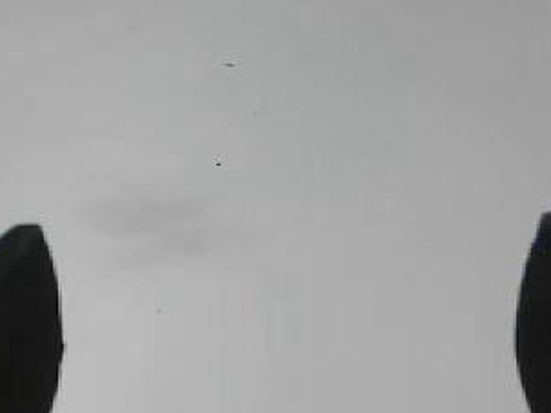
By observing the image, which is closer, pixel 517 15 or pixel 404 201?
pixel 404 201

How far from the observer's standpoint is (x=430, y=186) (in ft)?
1.196

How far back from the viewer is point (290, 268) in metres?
0.347

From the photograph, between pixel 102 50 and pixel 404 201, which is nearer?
pixel 404 201

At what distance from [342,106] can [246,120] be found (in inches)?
1.67

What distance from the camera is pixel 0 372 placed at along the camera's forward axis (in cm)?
10.1

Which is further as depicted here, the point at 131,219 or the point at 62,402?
the point at 131,219

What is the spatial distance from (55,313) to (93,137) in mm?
263

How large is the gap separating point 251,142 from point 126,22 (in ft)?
0.290

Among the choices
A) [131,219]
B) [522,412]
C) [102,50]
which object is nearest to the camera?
[522,412]

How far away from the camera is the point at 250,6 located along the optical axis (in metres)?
0.412

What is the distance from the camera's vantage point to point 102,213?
359 millimetres

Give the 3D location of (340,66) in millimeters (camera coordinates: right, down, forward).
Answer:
(29, -63, 395)

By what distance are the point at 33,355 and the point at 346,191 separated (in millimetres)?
259

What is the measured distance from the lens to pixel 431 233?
0.354 m

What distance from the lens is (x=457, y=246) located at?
351 mm

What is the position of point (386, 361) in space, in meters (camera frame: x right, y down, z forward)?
(0.040, 0.055, 0.329)

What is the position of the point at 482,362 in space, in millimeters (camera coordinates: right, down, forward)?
(75, 56, 329)

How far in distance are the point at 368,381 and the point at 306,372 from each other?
22 millimetres

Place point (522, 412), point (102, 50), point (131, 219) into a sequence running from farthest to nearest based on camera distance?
point (102, 50) → point (131, 219) → point (522, 412)

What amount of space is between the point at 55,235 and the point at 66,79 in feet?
0.252

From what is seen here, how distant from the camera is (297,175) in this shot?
0.367 meters

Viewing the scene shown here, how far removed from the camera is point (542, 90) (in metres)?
0.388
